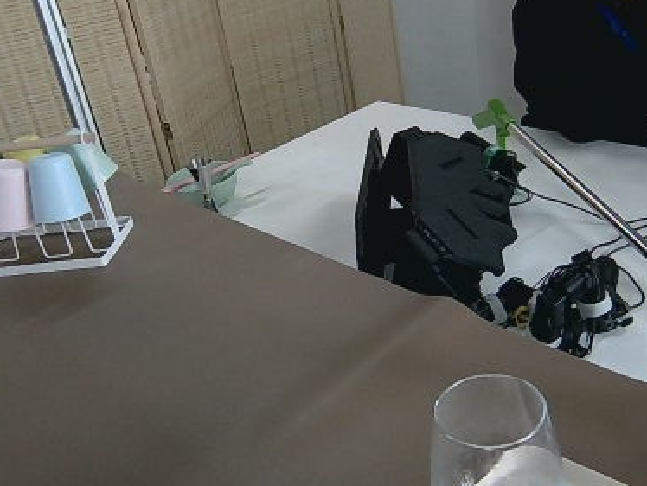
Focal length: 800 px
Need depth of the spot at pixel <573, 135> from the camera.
roughly 1.5 m
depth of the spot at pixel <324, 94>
roughly 2.6 m
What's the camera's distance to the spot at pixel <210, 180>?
roughly 1.4 m
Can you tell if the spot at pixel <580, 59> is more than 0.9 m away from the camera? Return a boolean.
true
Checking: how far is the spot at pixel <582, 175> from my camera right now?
roughly 1.4 m
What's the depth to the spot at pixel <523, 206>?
roughly 1.3 m
